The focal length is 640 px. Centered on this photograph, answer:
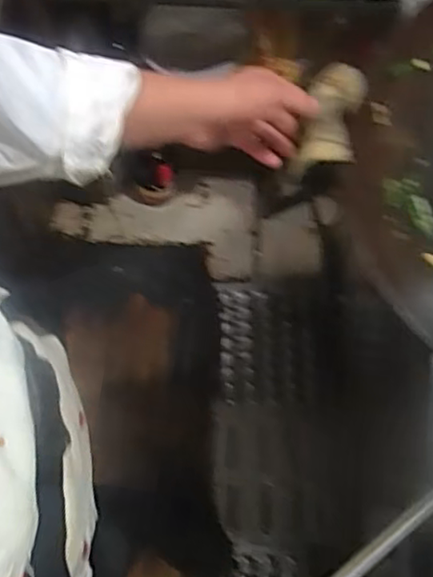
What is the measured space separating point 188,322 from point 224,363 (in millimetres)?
125

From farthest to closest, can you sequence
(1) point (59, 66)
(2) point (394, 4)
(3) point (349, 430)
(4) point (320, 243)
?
(4) point (320, 243), (3) point (349, 430), (2) point (394, 4), (1) point (59, 66)

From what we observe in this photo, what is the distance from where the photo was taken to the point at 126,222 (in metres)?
1.57

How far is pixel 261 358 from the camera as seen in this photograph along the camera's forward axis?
4.855ft

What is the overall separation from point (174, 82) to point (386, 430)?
1036 mm

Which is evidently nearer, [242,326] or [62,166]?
[62,166]

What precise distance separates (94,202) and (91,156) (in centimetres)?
111.0

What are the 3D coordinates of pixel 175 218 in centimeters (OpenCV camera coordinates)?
(-10.3, -17.6, 158.9)

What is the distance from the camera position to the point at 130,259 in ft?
5.04

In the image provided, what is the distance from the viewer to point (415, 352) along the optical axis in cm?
142.6

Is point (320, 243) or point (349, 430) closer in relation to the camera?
point (349, 430)

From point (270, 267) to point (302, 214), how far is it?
151 mm

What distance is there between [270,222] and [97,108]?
114.7 centimetres

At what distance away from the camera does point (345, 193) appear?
1.54m

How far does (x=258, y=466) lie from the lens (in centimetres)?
137.0

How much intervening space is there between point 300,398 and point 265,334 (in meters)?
0.17

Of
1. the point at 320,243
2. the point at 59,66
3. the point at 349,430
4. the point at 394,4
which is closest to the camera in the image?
the point at 59,66

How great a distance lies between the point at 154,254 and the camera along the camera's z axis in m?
1.56

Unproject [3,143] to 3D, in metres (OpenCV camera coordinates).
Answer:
(-0.153, -0.104, 0.441)

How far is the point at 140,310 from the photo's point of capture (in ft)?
4.90

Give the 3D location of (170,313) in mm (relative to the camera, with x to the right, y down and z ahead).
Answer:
(-111, 55, 1503)

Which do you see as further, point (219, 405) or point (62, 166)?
point (219, 405)

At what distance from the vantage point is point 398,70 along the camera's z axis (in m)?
0.66
